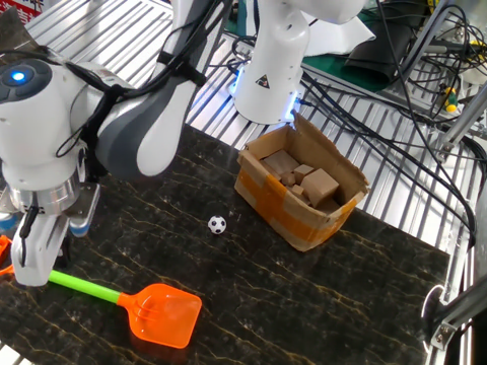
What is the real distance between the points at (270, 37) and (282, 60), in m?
0.058
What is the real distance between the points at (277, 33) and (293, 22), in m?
0.043
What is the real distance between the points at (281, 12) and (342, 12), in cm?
13.6
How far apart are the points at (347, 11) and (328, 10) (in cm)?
3.4
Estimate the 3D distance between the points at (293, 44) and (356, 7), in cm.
15.0
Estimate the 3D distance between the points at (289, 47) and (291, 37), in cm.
2.1
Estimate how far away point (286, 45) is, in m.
0.956
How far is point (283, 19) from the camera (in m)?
0.944
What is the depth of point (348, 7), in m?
0.835
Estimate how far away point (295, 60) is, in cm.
99.4
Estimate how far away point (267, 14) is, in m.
0.933
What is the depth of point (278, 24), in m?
0.942
